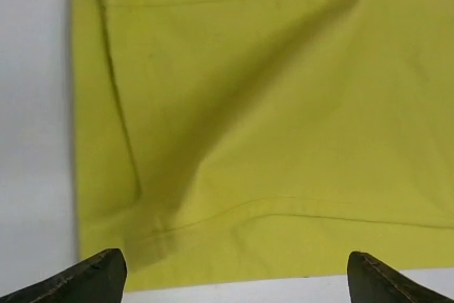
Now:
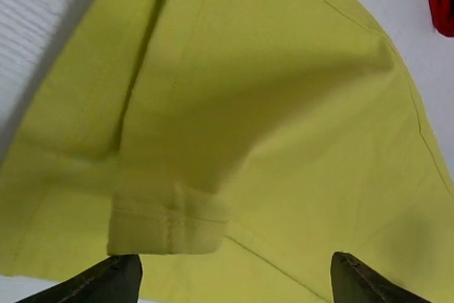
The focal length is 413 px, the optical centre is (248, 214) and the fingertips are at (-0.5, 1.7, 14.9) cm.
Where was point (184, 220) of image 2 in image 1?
[163, 235]
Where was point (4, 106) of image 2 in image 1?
[66, 206]
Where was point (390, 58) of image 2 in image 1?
out of view
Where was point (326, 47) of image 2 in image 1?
[278, 26]
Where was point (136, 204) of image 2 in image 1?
[136, 238]
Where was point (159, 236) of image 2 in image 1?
[152, 252]
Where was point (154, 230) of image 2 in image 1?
[149, 249]
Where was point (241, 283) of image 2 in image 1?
[319, 244]
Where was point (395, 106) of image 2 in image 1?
[406, 16]
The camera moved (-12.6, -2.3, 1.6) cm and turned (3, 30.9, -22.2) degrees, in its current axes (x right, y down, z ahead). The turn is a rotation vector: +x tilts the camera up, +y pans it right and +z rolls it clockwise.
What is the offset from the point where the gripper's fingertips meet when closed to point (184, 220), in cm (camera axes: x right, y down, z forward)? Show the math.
Same point in image 1: (163, 235)
Lens distortion: small
With the camera's turn undone = (163, 235) rotated by (-3, -30.9, 22.2) degrees = (-132, 169)
Disparity in x = -132 - 184 = -316 px
Pixels from centre = -132 - 248 = -380 px
Depth = (focal length · move right - pixels from centre · move ahead) / disparity = (413 · (-12.6) - (-380) · 1.6) / (-316) = (-5203.8 - (-608)) / (-316) = -4595.8 / (-316) = 14.5 cm
Right of the camera = (x - centre x) · depth / focal length = (184 - 248) · 14.5 / 413 = -2.2 cm
Down from the camera = (y - centre y) · depth / focal length = (220 - 214) · 14.5 / 413 = 0.2 cm
From the fingertips = (right, down, depth) - fingertips = (-2.2, 0.2, 14.5) - (-0.5, 1.7, 14.9) = (-1.7, -1.5, -0.4) cm
Between the fingers? maybe
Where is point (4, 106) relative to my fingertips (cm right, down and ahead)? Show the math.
Same point in image 1: (66, 206)
Lens distortion: small
With the camera's turn undone = (66, 206) rotated by (-3, -30.9, 22.2) degrees = (-296, 64)
Disparity in x = -296 - 4 = -300 px
Pixels from centre = -296 - 248 = -544 px
Depth = (focal length · move right - pixels from centre · move ahead) / disparity = (413 · (-12.6) - (-544) · 1.6) / (-300) = (-5203.8 - (-870.4)) / (-300) = -4333.4 / (-300) = 14.4 cm
Right of the camera = (x - centre x) · depth / focal length = (4 - 248) · 14.4 / 413 = -8.5 cm
Down from the camera = (y - centre y) · depth / focal length = (106 - 214) · 14.4 / 413 = -3.8 cm
From the fingertips = (right, down, depth) - fingertips = (-8.5, -3.8, 14.4) - (-0.5, 1.7, 14.9) = (-8.0, -5.5, -0.5) cm
Between the fingers? no
